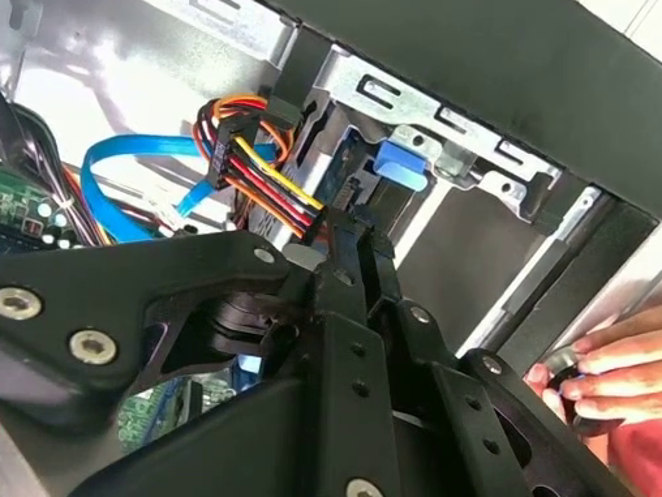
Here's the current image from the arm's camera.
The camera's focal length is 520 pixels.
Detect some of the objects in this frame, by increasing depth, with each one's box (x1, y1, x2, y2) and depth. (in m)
1. blue flat cable: [81, 134, 275, 243], 0.143 m
2. blue plastic latch: [374, 141, 427, 192], 0.158 m
3. multicolored wire bundle: [193, 94, 323, 237], 0.164 m
4. blue flat cable: [177, 180, 215, 218], 0.251 m
5. green circuit board: [117, 385, 175, 454], 0.396 m

